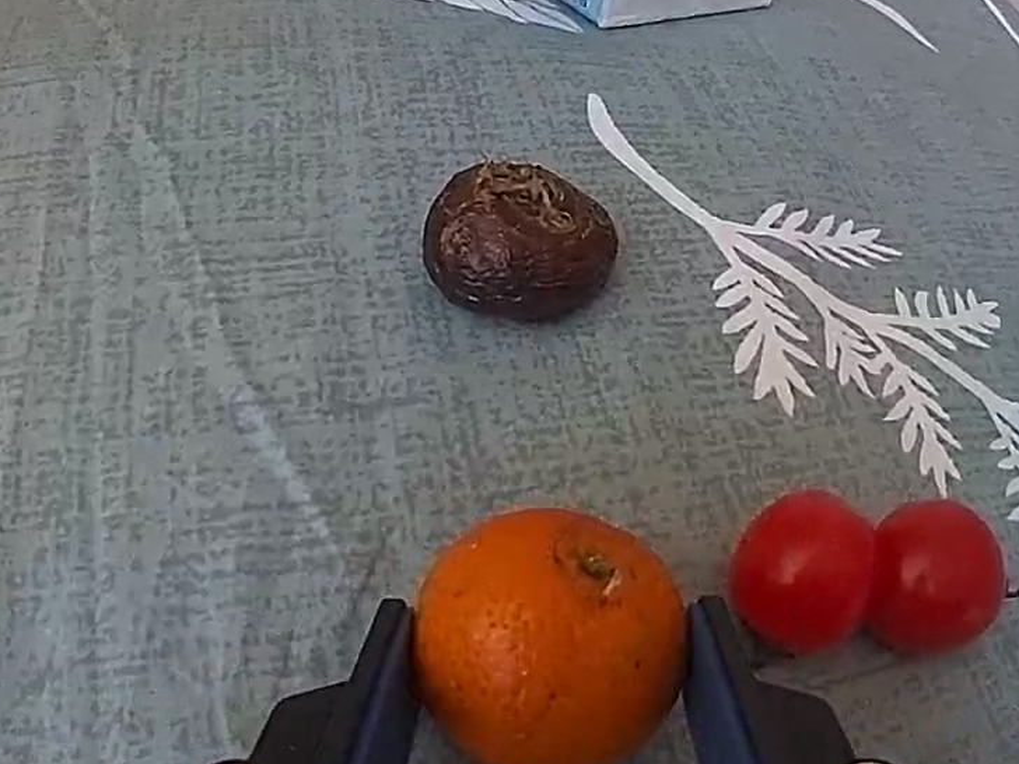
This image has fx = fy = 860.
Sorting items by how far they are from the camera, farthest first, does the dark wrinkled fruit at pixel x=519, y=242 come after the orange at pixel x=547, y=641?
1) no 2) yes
1
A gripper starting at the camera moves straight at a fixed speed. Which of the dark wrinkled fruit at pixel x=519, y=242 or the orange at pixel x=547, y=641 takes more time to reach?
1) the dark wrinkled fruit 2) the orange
1
